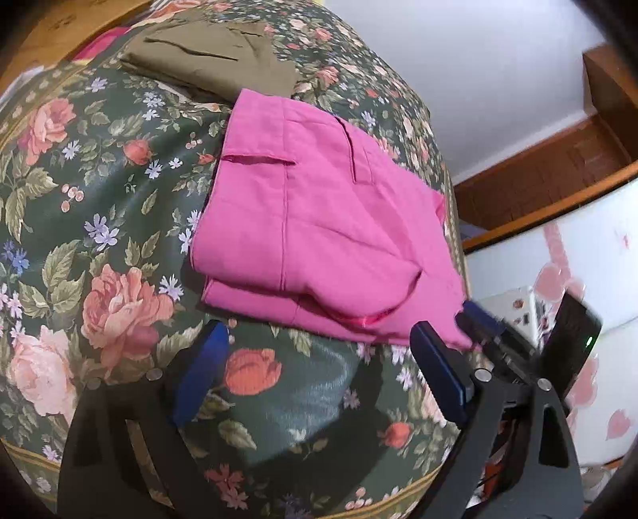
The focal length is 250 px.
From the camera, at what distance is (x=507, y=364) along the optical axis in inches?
5.55

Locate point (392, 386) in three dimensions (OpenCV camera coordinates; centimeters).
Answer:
(4.1, 7.3, 12.1)

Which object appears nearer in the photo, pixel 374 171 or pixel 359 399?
pixel 359 399

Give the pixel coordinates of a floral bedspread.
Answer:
(100, 240)

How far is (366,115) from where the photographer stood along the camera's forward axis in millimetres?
333

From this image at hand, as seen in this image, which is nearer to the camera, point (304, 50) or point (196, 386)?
point (196, 386)

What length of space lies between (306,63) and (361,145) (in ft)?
0.93

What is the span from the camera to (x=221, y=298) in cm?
10.5

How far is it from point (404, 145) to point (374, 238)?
32.0cm

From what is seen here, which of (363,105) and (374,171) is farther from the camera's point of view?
(363,105)

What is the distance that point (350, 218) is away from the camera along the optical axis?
5.68 inches

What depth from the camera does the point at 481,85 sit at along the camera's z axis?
1146 mm

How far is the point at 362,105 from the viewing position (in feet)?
1.08

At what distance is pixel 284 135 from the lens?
0.15 metres

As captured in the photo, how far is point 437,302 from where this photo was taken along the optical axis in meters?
0.17

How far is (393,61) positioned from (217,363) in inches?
69.06

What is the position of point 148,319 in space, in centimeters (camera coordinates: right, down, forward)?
(-9.1, 3.3, 10.3)

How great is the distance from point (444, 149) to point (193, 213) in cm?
230.3
